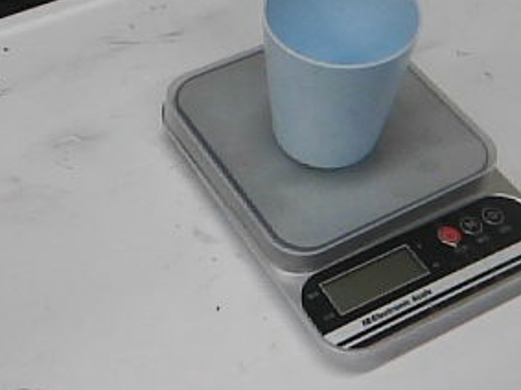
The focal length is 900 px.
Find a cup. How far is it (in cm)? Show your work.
Location: (339, 19)
Edge pixels: (266, 65), (405, 65)
Apparent size = 405 - 266 = 139 px
Actual size ≈ 6.6 cm
Depth = focal length * actual size / apparent size = 900 * 6.6 / 139 = 42.7 cm
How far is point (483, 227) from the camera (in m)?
0.477
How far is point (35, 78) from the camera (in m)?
0.570
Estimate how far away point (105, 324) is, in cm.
46.2
